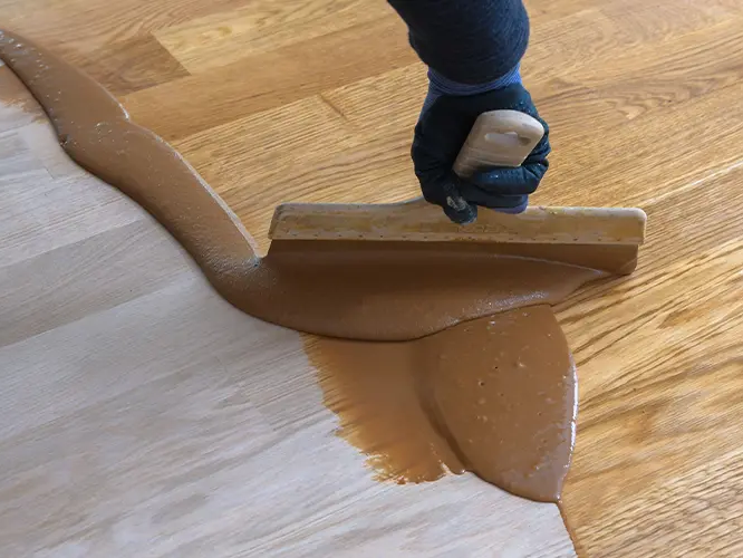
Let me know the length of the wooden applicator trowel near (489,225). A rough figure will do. Around 354 mm
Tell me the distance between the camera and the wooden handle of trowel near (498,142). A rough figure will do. Around 1098 mm
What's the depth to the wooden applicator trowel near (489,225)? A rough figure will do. Around 1232 mm
